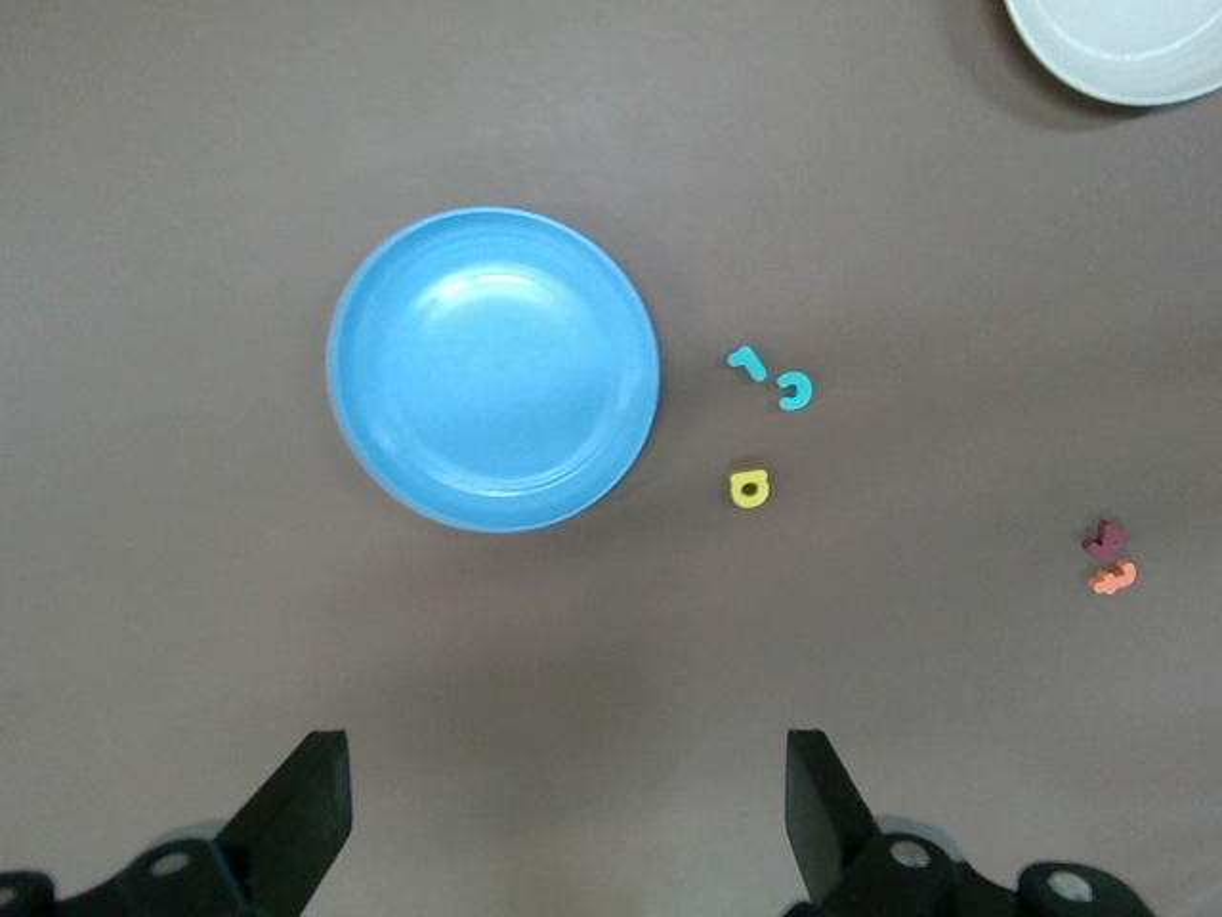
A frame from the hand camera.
The blue plate less wide than 9 cm? (yes/no) no
